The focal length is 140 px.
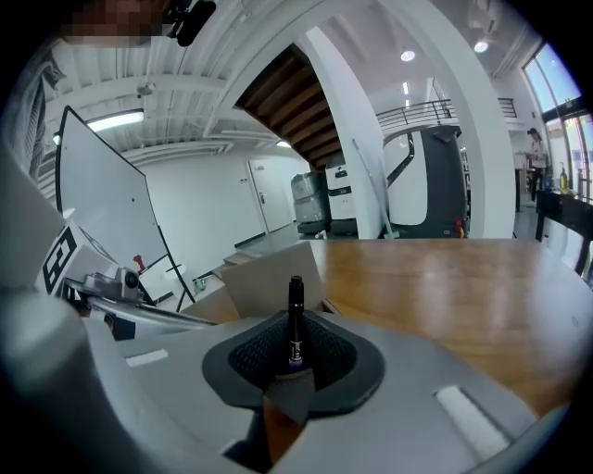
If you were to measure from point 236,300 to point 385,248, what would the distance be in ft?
1.405

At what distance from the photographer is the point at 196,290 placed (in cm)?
200.4

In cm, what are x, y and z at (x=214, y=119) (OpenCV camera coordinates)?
(-123.6, -181.1, 153.3)

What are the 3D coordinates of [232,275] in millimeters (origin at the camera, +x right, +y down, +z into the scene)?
(-50, 27, 100)

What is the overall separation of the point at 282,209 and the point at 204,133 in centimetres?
253.7

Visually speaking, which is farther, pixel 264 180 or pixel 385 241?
pixel 264 180

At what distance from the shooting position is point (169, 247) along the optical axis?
6.697ft

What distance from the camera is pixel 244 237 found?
3.113 metres

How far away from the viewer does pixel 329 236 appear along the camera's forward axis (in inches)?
75.11

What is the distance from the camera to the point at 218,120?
1731 millimetres

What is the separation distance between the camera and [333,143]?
2144 mm

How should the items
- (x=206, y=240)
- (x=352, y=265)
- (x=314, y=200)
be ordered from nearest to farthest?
(x=352, y=265) < (x=314, y=200) < (x=206, y=240)

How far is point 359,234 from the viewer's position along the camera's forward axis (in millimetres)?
1108

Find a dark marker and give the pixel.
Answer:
(295, 315)

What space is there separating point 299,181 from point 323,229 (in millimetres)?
857

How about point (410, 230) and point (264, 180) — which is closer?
point (410, 230)

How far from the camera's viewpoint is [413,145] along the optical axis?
29.56 inches

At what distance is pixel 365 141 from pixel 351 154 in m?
0.491
